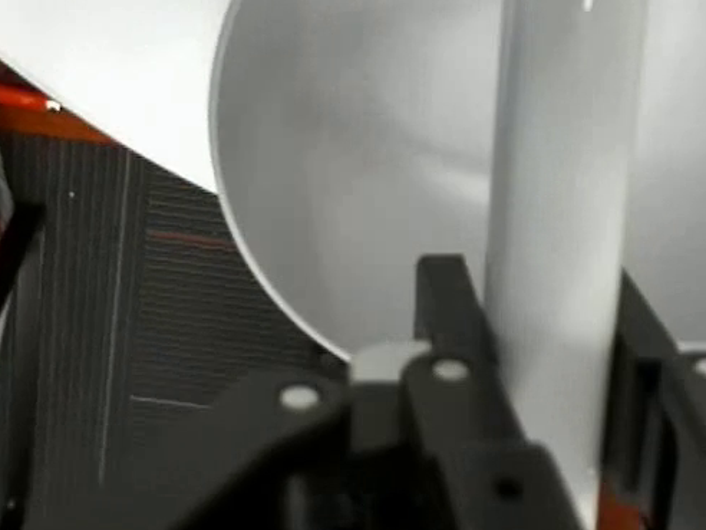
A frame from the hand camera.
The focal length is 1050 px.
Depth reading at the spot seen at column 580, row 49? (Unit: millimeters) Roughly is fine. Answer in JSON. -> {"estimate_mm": 130}
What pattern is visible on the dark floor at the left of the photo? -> The dark floor has a pattern of fine parallel lines, with a few lighter and reddish streaks.
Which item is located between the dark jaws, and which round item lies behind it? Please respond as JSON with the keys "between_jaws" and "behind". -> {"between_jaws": "pale cylindrical object", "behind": "grey bowl"}
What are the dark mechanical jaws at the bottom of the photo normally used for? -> They are normally used for grasping and holding objects.
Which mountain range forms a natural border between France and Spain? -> The Pyrenees form a natural border between France and Spain.
